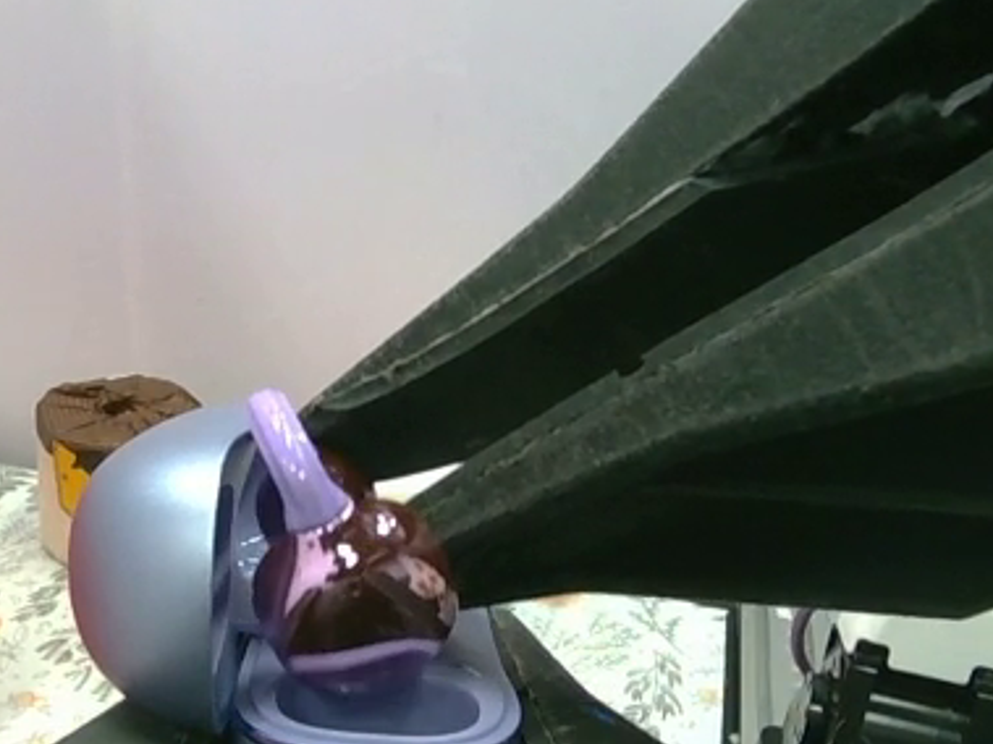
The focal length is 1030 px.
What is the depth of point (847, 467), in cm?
9.2
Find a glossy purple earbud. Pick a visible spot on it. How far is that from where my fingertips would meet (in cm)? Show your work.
Where the fingertips would meet: pixel (376, 626), depth ≈ 14.9 cm
Glossy purple earbud: pixel (357, 603), depth ≈ 9.2 cm
Forward = object depth − fingertip depth = 9.2 − 14.9 = -5.7 cm
Right of the fingertips ≈ -0.1 cm
Down from the fingertips ≈ -0.9 cm
Distance = √(forward² + right² + down²) = √((-5.7)² + (-0.1)² + (-0.9)²) = 5.8 cm
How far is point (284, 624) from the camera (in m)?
0.09
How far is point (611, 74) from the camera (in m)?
0.65
